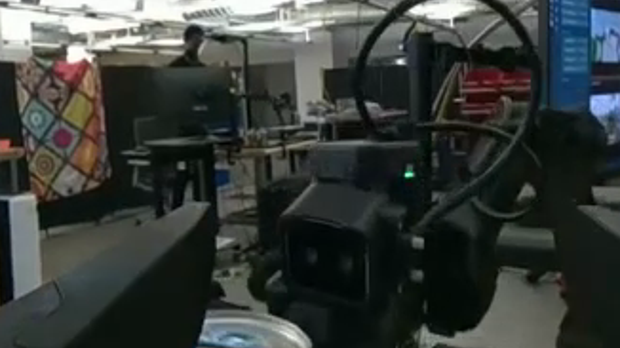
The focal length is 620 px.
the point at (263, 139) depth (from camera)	524.0 cm
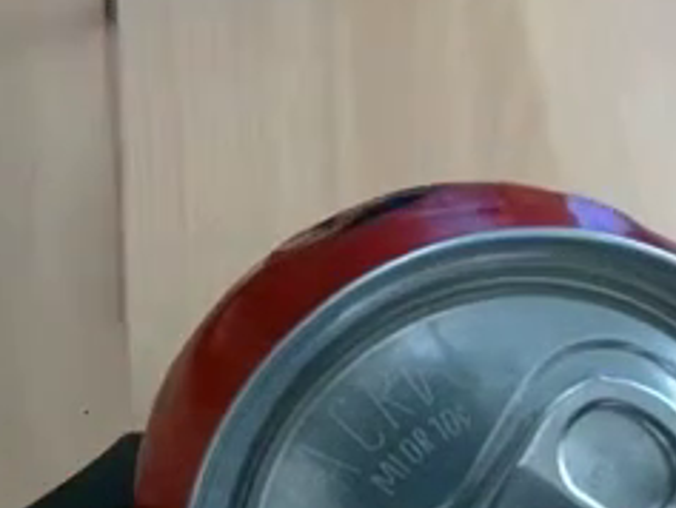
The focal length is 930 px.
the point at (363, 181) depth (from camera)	25.0 cm
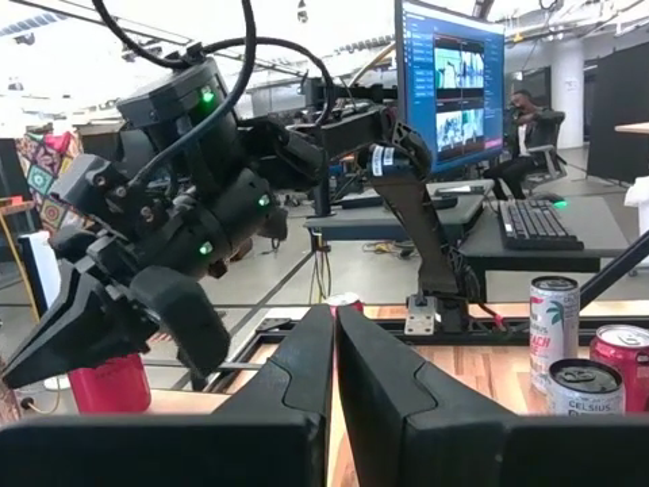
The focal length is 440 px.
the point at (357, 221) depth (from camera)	121.4 cm
